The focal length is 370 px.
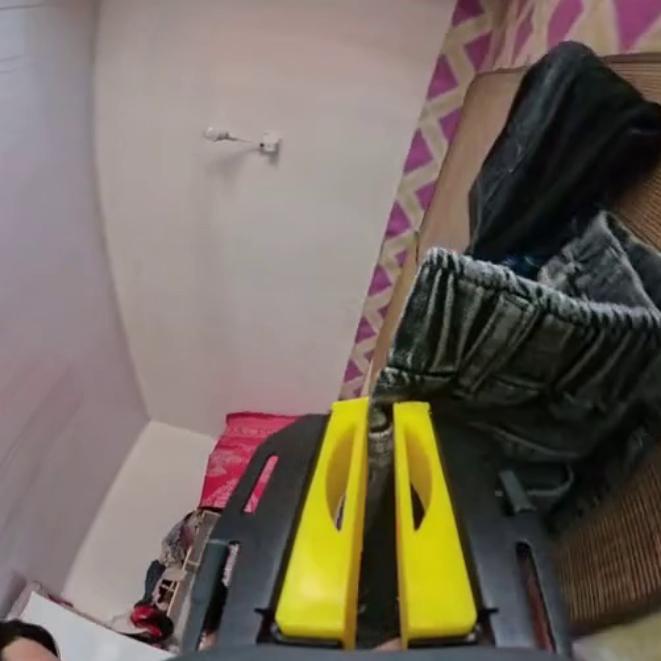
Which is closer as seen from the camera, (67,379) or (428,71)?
(428,71)

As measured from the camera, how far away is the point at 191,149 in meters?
2.251

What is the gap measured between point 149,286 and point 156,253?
329 millimetres

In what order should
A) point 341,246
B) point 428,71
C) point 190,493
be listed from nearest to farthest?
point 428,71, point 341,246, point 190,493

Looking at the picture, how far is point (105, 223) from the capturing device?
2.649m

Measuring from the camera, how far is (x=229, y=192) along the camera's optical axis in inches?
94.48

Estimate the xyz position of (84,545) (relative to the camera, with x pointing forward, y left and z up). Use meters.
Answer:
(2.949, 2.552, -1.972)

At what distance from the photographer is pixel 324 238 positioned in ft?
8.188

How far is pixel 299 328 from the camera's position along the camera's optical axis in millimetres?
2986

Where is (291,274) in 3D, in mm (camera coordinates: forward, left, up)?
(2701, 279, 399)

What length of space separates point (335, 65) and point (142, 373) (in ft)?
10.418

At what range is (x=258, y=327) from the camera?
9.983ft

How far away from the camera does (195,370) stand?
3475 mm

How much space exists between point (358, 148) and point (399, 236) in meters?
0.598

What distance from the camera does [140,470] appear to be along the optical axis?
3.633 m

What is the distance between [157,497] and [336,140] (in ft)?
11.628

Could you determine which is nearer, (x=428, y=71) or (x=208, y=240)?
(x=428, y=71)

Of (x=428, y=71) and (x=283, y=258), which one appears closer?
(x=428, y=71)

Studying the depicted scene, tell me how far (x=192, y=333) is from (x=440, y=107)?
8.283 feet

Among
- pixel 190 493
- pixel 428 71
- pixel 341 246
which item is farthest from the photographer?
pixel 190 493

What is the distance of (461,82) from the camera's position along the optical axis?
171.3 cm

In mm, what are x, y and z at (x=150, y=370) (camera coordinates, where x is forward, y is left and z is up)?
(3578, 1807, -343)

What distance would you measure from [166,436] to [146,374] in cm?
82.4
